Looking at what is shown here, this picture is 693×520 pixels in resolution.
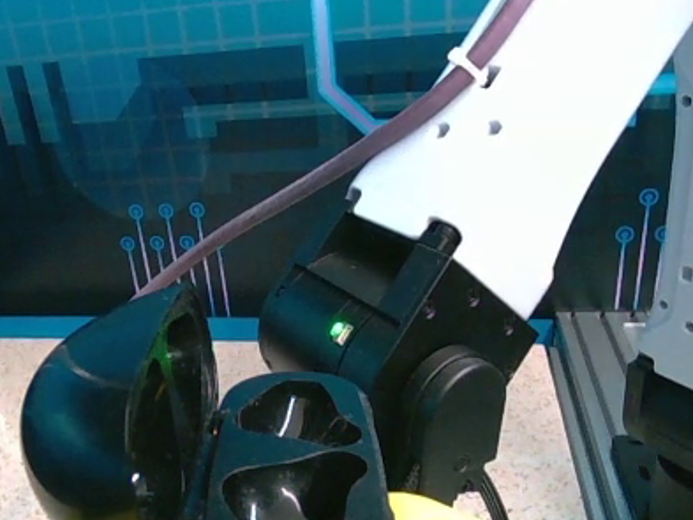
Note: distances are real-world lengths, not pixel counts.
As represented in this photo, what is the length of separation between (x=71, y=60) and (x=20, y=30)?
6.0 cm

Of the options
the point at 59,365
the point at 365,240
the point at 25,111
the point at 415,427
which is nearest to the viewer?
the point at 59,365

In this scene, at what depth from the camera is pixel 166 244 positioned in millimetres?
774

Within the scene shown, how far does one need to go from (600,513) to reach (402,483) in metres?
0.342

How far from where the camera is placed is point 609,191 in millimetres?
688

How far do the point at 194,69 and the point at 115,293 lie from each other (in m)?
0.292

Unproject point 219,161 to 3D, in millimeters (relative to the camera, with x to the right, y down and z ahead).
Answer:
(-135, -104, 724)

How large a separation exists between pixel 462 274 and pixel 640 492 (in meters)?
0.370

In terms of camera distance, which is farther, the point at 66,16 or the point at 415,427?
the point at 66,16

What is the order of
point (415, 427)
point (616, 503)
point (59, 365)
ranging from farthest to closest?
point (616, 503), point (415, 427), point (59, 365)

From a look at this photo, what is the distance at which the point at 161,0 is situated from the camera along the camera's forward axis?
26.08 inches

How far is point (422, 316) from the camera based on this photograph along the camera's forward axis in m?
0.200

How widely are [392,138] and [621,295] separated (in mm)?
567

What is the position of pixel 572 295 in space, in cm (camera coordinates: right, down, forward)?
(23.4, 3.8, 73.7)

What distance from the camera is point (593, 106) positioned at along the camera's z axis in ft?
0.749

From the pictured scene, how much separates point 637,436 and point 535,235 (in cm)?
25.9

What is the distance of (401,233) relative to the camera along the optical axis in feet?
0.716

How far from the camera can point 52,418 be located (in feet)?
0.196

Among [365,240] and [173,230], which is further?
[173,230]

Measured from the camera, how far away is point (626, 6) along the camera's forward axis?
0.739ft

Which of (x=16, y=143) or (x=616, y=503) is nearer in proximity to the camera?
(x=616, y=503)

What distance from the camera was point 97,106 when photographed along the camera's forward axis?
714 millimetres

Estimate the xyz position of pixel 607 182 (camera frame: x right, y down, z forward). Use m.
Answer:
(0.249, -0.074, 0.683)
